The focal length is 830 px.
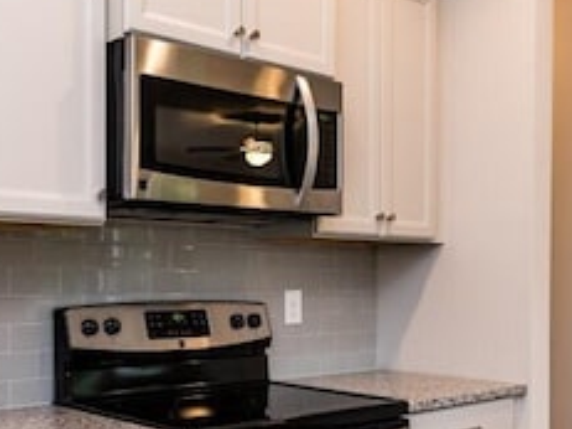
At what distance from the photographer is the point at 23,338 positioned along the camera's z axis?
2179 mm

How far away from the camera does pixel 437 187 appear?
3.03 metres

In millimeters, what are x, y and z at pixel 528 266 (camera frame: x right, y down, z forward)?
(805, 180, 2814)

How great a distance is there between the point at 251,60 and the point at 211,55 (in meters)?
0.16

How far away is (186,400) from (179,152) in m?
0.70

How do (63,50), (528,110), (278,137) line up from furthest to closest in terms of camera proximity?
(528,110) > (278,137) > (63,50)

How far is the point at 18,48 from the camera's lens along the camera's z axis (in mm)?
1936

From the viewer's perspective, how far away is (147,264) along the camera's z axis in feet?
8.13

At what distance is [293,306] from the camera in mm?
2933

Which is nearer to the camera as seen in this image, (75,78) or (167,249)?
(75,78)

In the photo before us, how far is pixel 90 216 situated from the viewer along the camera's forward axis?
2027 millimetres

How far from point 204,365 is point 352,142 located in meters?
0.88

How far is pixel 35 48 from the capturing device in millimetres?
1962

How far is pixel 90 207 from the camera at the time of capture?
79.8 inches

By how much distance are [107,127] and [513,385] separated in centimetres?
159

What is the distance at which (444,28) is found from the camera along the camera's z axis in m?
3.12

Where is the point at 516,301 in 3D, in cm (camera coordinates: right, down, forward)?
(77, 30, 282)

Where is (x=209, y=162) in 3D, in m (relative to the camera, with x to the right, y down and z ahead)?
(-0.20, -0.13, 2.18)

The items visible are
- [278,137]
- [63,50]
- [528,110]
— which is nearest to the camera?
[63,50]

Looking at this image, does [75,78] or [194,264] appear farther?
[194,264]

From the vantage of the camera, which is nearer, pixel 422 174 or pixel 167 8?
pixel 167 8

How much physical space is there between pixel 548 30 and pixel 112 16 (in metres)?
1.57

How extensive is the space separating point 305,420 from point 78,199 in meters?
0.78
